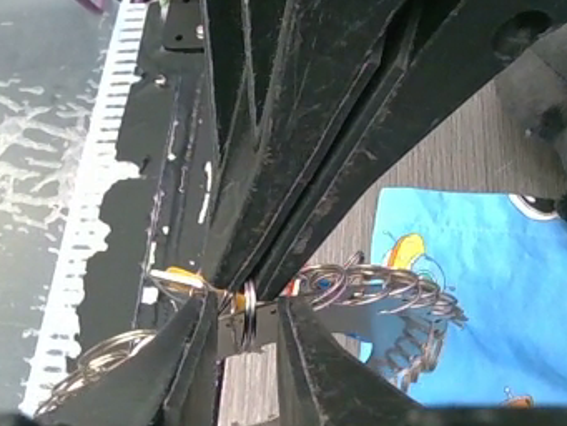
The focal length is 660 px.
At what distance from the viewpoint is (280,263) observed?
0.455ft

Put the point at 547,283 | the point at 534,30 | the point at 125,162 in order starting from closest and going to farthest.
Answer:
1. the point at 534,30
2. the point at 547,283
3. the point at 125,162

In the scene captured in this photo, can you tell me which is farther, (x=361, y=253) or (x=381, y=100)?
(x=361, y=253)

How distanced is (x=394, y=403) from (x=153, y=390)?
0.107 feet

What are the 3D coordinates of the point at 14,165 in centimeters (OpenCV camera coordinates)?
(-21.0, -3.7, 50.0)

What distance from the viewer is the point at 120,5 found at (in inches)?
22.16

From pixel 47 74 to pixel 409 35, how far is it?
1.611 ft

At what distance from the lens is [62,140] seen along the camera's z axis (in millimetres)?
504

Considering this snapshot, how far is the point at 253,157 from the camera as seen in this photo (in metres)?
0.13

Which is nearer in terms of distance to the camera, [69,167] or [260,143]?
[260,143]

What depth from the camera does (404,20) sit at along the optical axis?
106mm

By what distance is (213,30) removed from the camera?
0.15 meters

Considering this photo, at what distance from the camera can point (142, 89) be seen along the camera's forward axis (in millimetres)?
518

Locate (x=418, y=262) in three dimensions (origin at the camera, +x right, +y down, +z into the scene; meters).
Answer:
(0.085, 0.031, 0.418)

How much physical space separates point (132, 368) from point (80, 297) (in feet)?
1.20

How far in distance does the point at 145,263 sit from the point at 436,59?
1.208 feet

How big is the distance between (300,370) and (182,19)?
1.594 feet

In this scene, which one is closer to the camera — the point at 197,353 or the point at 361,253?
the point at 197,353

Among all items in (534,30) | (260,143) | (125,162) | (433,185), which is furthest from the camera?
(125,162)

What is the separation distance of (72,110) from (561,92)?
0.35 metres

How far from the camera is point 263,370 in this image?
1.339 ft

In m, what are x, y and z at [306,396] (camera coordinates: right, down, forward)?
(0.003, 0.025, 0.087)

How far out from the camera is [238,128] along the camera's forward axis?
0.472 feet
